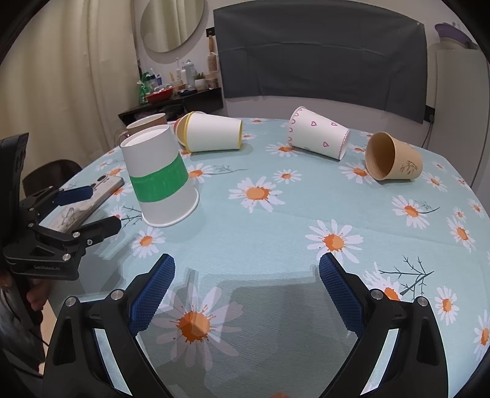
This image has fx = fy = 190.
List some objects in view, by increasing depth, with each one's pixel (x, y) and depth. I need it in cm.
- white green paper cup: [164, 190], 16.8 cm
- brown paper cup: [387, 157], 22.4 cm
- white yellow paper cup: [307, 129], 25.8 cm
- white yellow paper cup: [197, 131], 28.4 cm
- brown paper cup: [153, 120], 33.8 cm
- red bowl: [164, 94], 86.0 cm

